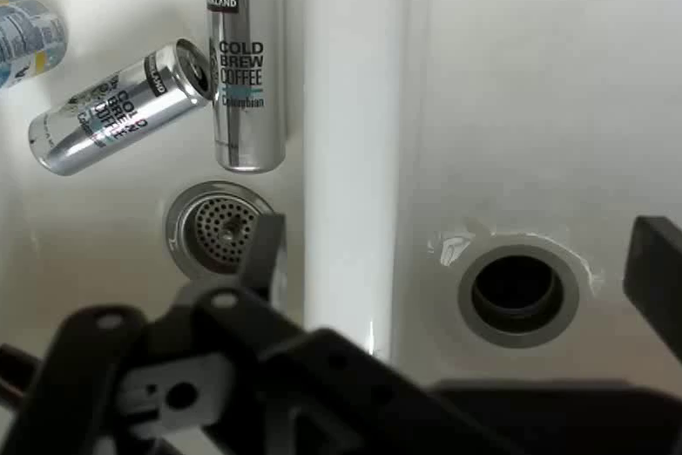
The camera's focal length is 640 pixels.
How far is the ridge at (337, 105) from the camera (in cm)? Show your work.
Real size ≈ 4.9 cm
Opposite edges: (304, 104), (399, 107)
Size in the image = sqrt((399 - 304)^2 + (107 - 104)^2) = 95 px
Depth = focal length * real size / size in the image = 640 * 4.9 / 95 = 33.0 cm
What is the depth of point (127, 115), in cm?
51.1
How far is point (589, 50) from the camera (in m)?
0.538
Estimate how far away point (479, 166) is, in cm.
58.8
